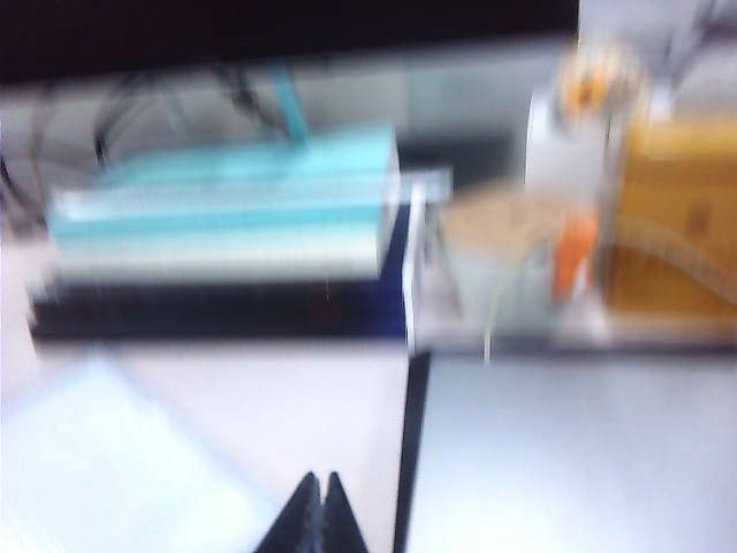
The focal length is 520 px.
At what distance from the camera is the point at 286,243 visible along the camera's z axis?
0.377 m

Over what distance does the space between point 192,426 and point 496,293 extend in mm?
205

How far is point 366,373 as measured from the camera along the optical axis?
0.345 metres

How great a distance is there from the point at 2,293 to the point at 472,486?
0.483 metres

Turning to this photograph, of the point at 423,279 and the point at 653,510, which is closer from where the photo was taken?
the point at 653,510

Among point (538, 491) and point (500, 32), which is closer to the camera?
point (538, 491)

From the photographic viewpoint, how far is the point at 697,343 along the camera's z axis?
0.334 meters

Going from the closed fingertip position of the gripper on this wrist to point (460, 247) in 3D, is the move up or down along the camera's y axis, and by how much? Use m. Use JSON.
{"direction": "up", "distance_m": 0.055}

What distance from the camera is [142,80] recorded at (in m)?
0.392

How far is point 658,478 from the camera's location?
0.740 feet

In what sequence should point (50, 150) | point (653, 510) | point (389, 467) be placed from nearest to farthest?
point (653, 510) < point (389, 467) < point (50, 150)

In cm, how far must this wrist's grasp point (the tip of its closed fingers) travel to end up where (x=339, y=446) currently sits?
20.6

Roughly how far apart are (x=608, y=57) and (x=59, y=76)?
40.0 cm

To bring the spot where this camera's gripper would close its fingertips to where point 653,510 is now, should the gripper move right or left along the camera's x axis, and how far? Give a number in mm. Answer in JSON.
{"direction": "right", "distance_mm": 122}

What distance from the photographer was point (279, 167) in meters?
0.440

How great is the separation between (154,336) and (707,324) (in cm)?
38.4

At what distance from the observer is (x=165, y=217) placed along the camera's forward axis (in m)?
0.382

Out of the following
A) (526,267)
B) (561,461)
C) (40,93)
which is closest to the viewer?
(561,461)

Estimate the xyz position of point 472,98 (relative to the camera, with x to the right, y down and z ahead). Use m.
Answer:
(0.101, -0.182, 0.542)

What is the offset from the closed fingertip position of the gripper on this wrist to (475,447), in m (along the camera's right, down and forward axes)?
(0.057, 0.045, 0.155)

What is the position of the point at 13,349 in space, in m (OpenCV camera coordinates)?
(-0.283, 0.058, 0.411)

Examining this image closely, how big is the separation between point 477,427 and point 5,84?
0.425 metres

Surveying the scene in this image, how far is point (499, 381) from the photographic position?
28.8cm

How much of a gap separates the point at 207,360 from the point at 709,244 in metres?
0.339

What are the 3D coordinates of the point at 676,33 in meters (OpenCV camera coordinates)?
(0.291, -0.232, 0.506)

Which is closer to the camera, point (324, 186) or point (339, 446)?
point (339, 446)

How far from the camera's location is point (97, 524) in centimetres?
26.3
